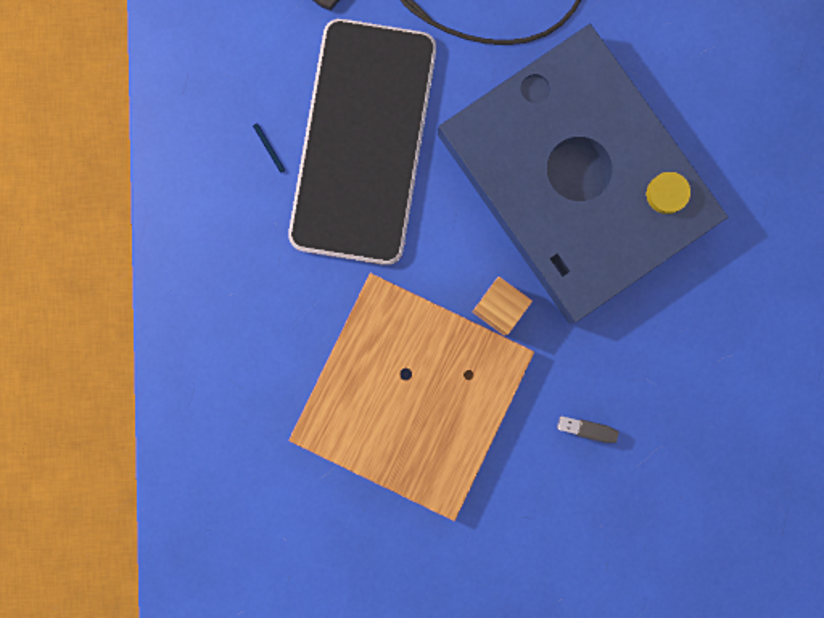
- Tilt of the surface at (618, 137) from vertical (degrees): 90
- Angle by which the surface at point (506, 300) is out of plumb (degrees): 90
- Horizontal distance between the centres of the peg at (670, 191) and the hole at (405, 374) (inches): 7
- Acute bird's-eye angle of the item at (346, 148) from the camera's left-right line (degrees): 81
